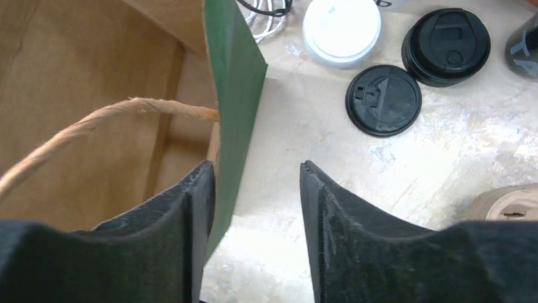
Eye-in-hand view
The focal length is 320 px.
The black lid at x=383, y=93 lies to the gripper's right.
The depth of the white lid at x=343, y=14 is 0.36 m.
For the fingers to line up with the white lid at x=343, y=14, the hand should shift 0.10 m right.
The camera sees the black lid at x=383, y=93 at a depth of 0.38 m.
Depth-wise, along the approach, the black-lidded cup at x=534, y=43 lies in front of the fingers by 0.18 m.
